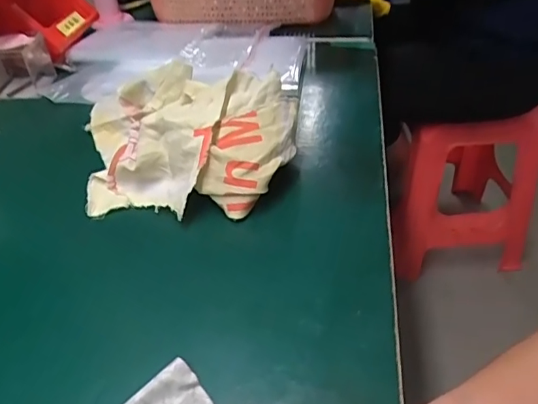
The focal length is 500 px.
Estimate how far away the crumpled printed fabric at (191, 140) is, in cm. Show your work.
Opposite edges: (88, 129), (295, 129)
Real span ≈ 17.5 cm
Span in the image = 295 − 88 = 207 px
Distance from the camera = focal length × real span ÷ span in the image = 500 × 17.5 ÷ 207 = 42.3 cm
